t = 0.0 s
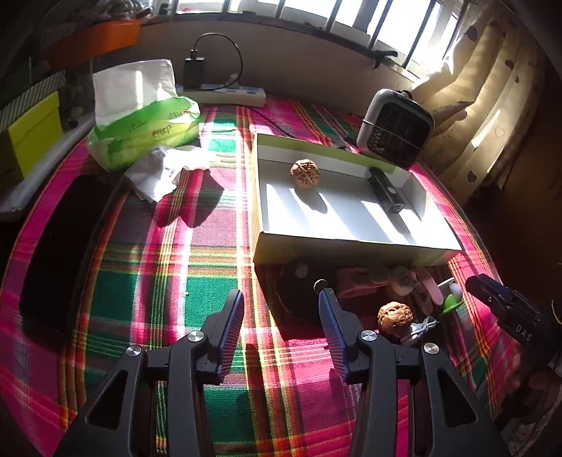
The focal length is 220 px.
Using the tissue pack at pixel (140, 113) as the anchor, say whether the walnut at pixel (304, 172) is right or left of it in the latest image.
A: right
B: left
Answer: A
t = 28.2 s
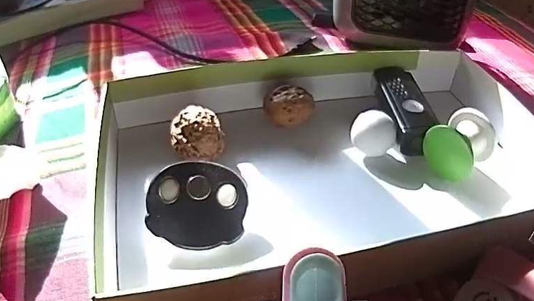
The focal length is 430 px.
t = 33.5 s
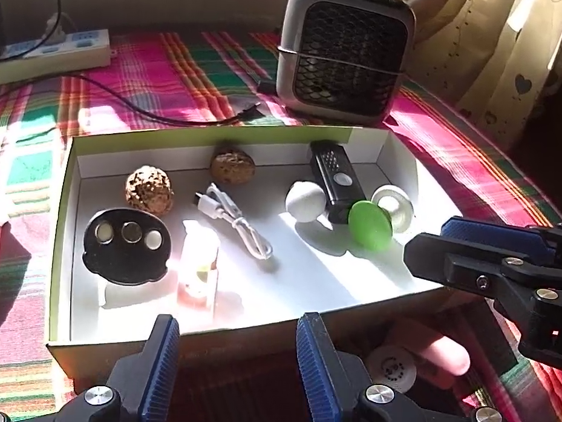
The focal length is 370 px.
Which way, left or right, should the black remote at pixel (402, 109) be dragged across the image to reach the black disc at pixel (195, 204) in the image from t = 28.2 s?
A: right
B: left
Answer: B
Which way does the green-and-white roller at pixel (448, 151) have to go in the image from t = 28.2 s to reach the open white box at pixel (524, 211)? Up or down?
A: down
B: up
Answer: A
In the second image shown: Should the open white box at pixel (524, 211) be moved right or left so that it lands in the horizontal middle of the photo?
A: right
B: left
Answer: B
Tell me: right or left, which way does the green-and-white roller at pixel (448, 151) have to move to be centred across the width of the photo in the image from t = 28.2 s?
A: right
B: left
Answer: B
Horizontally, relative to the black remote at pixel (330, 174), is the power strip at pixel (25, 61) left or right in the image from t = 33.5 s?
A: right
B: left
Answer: B
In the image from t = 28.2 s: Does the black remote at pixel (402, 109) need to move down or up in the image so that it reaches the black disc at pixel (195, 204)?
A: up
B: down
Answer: B
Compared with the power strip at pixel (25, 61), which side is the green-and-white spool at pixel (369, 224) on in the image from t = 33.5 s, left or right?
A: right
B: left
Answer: A
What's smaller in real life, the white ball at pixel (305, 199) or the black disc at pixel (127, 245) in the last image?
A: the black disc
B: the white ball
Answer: B
